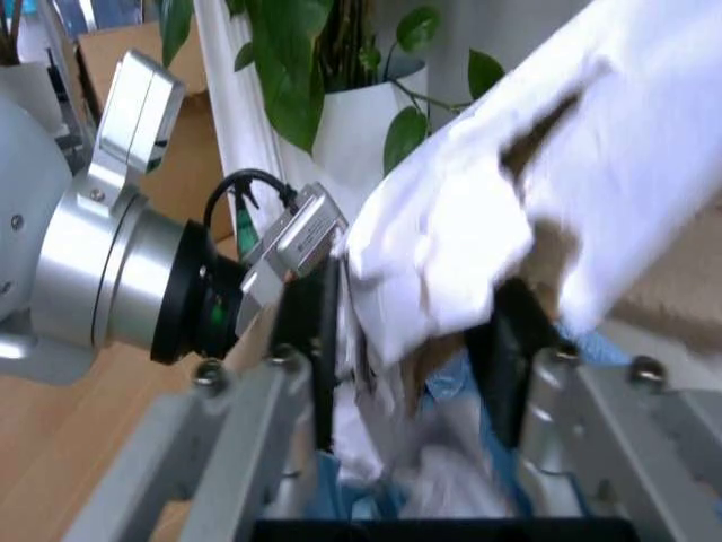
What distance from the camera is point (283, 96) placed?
603 millimetres

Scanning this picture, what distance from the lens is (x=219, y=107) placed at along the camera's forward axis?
100.4cm

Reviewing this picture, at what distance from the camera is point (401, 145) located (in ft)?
1.864

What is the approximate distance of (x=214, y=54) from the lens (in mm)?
952
